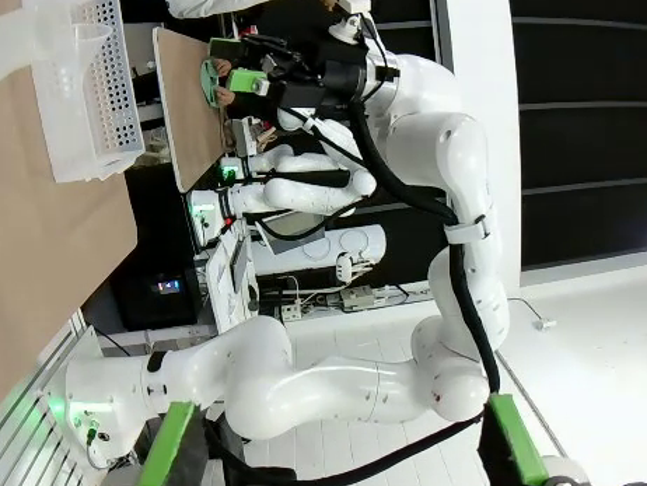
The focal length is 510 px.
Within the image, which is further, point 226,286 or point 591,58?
point 591,58

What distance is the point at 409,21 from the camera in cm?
452.7

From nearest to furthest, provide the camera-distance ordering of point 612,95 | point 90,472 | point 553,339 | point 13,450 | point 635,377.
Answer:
point 13,450
point 90,472
point 635,377
point 553,339
point 612,95

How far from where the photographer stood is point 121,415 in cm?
77.1

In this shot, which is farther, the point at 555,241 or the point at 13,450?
the point at 555,241

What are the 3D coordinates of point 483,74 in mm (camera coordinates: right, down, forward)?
(1469, -1575, 4380)

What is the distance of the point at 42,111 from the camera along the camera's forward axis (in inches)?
23.07

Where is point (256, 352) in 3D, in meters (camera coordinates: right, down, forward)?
(-0.106, 0.172, 0.784)

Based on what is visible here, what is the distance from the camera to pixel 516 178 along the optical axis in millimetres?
4721

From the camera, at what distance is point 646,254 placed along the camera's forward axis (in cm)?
523.1

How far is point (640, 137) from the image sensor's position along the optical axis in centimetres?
482.2

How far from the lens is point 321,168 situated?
2.740 metres

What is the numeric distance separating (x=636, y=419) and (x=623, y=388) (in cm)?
37.4

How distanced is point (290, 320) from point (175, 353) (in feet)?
13.728

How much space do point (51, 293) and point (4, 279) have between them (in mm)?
98

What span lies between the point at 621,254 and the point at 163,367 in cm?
580.1

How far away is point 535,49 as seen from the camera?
446.7 cm

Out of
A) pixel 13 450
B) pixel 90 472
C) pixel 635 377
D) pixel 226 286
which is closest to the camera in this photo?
pixel 13 450

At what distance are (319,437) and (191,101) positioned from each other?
2.468 m

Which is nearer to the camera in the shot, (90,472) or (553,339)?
(90,472)

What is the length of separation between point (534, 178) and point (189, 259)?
12.243 feet

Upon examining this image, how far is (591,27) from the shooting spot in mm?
4403

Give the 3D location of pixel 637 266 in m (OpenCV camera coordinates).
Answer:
(3.678, 0.240, 5.156)
